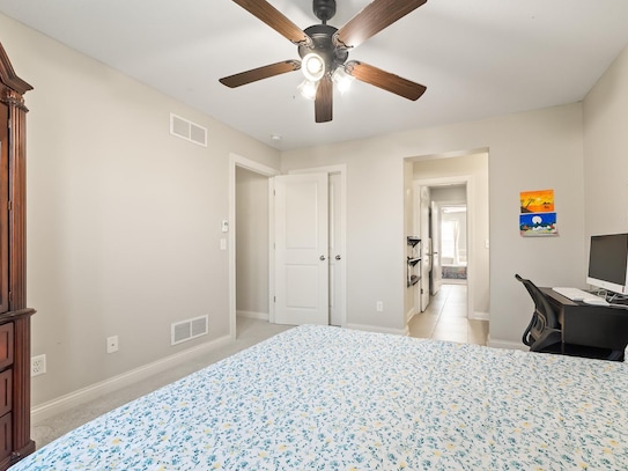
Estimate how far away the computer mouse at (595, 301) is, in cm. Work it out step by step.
Edge pixels: (582, 300), (609, 303)
Actual size ≈ 17.0 cm
Size in pixels = √((609 - 582)² + (303 - 300)²) = 27 px
Focal length ≈ 300 px
Depth = focal length · actual size / size in pixels = 300 · 17.0 / 27 = 188.9 cm
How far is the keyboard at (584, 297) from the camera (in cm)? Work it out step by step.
Edge pixels: (552, 289), (607, 301)
Actual size ≈ 38.1 cm
Size in pixels = √((607 - 552)² + (301 - 289)²) = 56 px
Depth = focal length · actual size / size in pixels = 300 · 38.1 / 56 = 204.1 cm
